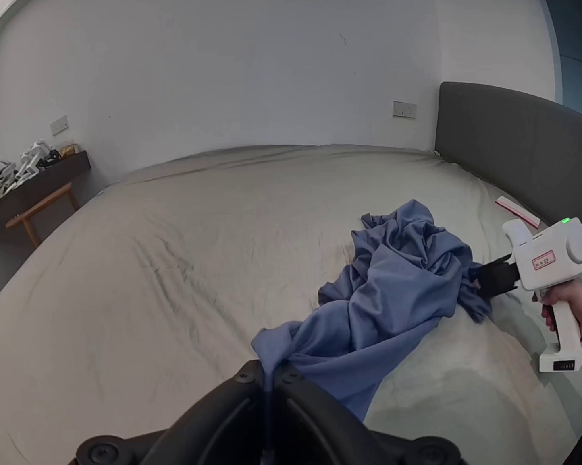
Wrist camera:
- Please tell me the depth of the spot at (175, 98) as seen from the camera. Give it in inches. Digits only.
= 40.4
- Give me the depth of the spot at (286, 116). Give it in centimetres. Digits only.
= 118.1
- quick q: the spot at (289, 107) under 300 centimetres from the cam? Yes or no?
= yes
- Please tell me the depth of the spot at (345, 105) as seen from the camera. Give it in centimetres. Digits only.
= 118.0
